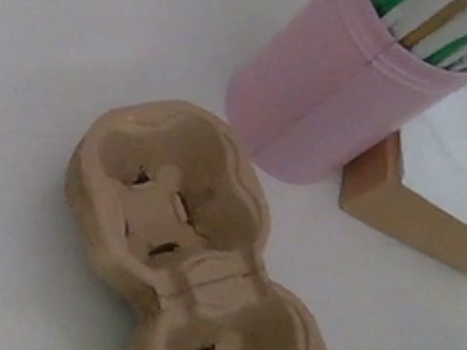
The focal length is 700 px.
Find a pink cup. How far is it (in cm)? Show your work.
Position in the image: (332, 84)
Edge pixels: (284, 29), (382, 137)
Span in pixels = sqrt((382 - 284)^2 + (137 - 29)^2) = 146 px
Real span: about 9.4 cm
Depth = focal length * real span / span in pixels = 700 * 9.4 / 146 = 45.1 cm
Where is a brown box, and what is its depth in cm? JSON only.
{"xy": [375, 198], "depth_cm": 49.7}
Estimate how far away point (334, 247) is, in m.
0.505
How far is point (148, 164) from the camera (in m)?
0.422
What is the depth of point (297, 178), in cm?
50.8
